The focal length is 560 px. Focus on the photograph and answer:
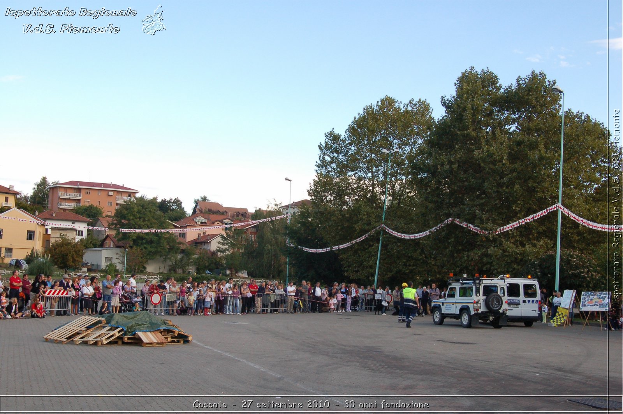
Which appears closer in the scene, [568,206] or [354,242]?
[568,206]

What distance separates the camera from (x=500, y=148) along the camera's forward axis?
2967 centimetres

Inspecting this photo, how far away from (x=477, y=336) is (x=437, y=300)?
5.23 metres

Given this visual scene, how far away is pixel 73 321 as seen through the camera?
16.1 meters

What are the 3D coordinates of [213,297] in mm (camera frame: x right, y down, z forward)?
(-4950, 4557, 28266)

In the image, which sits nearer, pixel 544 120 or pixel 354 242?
pixel 544 120

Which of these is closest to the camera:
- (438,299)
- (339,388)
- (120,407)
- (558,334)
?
(120,407)

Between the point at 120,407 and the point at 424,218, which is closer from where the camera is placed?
the point at 120,407

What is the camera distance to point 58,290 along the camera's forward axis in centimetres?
2395

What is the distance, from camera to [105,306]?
24.4m

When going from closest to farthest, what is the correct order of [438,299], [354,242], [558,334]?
[558,334] → [438,299] → [354,242]

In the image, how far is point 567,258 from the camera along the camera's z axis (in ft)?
90.3

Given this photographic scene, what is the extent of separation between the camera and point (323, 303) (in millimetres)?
33750

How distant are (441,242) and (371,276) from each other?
10707 millimetres

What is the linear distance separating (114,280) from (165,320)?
35.8 ft

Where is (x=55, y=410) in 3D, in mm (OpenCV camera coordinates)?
(-3319, 2634, 7238)

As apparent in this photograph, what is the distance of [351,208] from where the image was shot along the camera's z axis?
44312 millimetres

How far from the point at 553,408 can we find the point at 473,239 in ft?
80.2

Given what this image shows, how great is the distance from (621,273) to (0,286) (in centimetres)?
2262

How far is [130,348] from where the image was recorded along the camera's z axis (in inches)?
543

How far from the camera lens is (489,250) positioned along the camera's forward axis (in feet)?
96.8

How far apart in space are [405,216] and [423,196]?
32.3 ft

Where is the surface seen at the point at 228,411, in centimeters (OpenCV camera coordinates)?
(-110, 273, 744)
